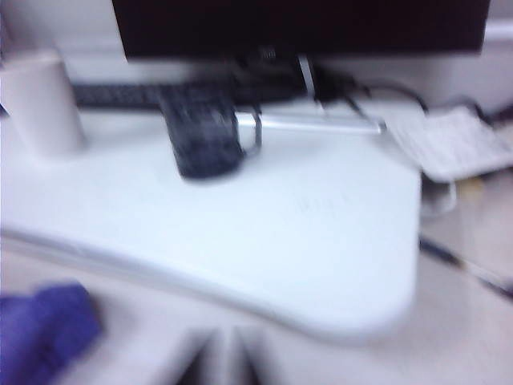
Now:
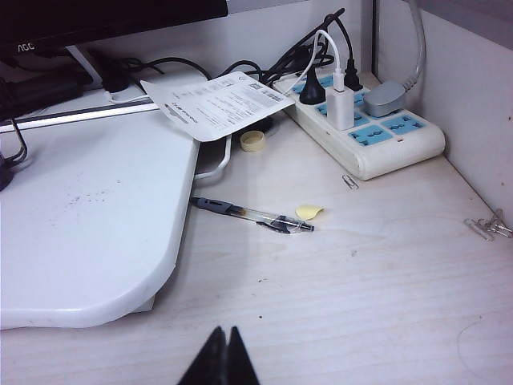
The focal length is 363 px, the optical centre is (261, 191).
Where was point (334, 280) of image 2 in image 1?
out of view
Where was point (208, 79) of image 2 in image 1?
[425, 110]
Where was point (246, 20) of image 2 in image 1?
[482, 59]
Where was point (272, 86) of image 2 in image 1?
[494, 132]
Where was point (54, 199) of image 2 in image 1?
[284, 197]
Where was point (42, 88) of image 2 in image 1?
[264, 90]
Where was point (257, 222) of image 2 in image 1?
[482, 281]
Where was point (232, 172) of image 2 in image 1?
[444, 218]
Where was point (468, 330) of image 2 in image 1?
out of view
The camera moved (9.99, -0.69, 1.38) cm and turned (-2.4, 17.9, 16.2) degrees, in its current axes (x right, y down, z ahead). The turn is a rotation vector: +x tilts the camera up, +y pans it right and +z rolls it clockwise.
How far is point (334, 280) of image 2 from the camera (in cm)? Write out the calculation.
In image 1: out of view, so can't triangulate
Estimated depth ≈ 28.2 cm
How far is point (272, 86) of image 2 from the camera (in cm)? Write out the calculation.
In image 1: (494, 132)
Lens distortion: small
With the camera's turn undone = (494, 132) rotated by (2.4, -17.9, -16.2) degrees = (336, 84)
Parallax in x = 336 - 272 = 64 px
Pixels from centre = 336 - 261 = 75 px
Depth = (focal length · move right - pixels from centre · move ahead) / parallax = (363 · 9.99 - 75 · 1.38) / 64 = (3626.37 - 103.5) / 64 = 3522.87 / 64 = 55.0 cm
